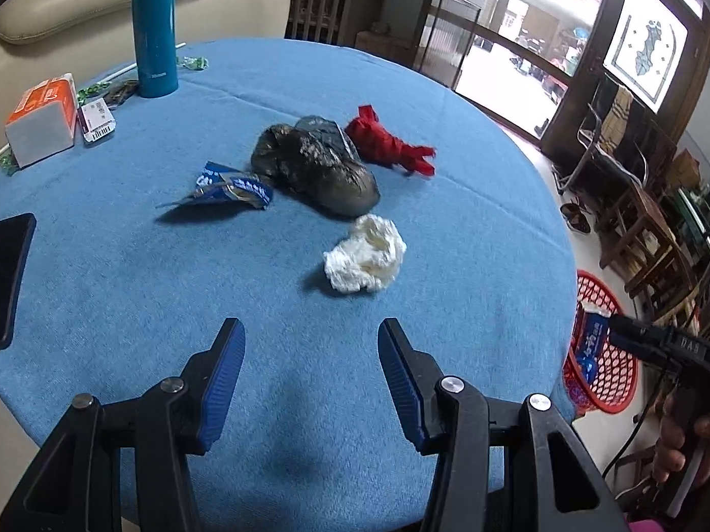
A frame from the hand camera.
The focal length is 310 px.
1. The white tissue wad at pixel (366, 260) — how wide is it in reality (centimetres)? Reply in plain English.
The span of the white tissue wad at pixel (366, 260) from edge to edge is 6.1 centimetres.
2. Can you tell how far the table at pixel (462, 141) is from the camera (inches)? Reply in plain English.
The table at pixel (462, 141) sits 16.5 inches from the camera.
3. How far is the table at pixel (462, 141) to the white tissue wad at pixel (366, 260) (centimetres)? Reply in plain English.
Measured in 3D, the distance from the table at pixel (462, 141) to the white tissue wad at pixel (366, 260) is 33.7 centimetres.
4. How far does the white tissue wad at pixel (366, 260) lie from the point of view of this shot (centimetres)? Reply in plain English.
Measured from the camera, the white tissue wad at pixel (366, 260) is 20.7 centimetres away.
